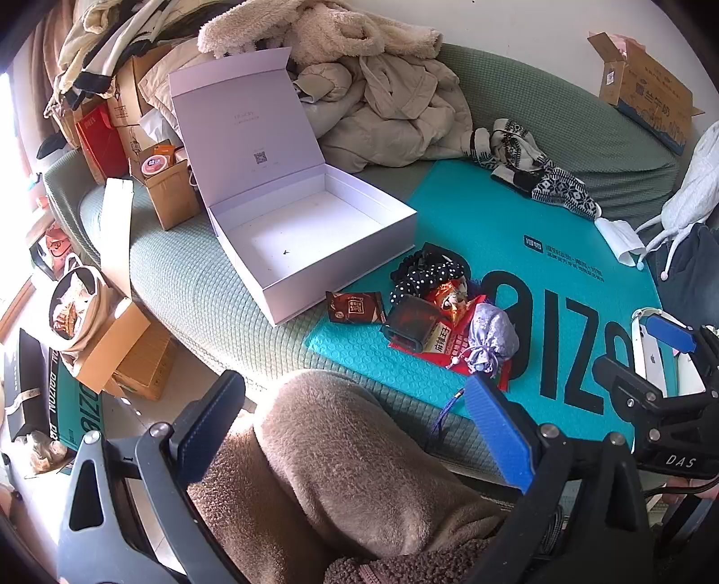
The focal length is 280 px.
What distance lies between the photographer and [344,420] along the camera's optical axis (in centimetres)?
19.7

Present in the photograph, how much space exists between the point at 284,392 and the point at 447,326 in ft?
0.607

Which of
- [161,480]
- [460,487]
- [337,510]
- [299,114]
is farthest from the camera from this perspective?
[299,114]

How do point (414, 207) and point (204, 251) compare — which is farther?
point (414, 207)

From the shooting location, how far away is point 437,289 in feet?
1.011

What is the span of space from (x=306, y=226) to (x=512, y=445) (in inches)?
15.94

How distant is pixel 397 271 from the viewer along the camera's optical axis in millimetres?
342

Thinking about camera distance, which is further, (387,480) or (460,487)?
(460,487)

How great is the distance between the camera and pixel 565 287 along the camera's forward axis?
345 millimetres

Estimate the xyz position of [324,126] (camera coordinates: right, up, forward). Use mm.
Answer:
(-61, 321, 477)

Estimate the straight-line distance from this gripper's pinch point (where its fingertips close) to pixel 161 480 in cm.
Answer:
10.0

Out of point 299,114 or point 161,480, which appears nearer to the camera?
point 161,480

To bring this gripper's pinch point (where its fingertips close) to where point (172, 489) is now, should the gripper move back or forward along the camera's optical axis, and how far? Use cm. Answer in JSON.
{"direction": "back", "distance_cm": 8.8}

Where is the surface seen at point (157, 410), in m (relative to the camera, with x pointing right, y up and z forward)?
(-0.567, -0.348, 0.586)

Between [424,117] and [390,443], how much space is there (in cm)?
65.8

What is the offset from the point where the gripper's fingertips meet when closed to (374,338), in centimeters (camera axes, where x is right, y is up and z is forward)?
(2.0, -1.8, 16.2)

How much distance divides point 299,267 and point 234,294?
94mm

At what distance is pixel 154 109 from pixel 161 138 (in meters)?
0.076

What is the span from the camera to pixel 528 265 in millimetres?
377

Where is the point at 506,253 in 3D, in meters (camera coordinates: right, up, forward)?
(0.240, 0.058, 0.392)

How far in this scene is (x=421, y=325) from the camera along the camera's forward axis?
0.851 ft

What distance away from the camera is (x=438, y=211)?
46.0cm

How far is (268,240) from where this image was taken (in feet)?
1.308

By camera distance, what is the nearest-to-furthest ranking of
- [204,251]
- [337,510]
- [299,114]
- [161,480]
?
[161,480] < [337,510] < [204,251] < [299,114]

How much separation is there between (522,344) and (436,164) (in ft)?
1.587

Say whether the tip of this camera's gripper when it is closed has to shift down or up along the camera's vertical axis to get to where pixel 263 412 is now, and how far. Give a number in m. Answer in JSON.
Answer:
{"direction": "down", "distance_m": 0.068}

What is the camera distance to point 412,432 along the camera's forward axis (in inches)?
10.19
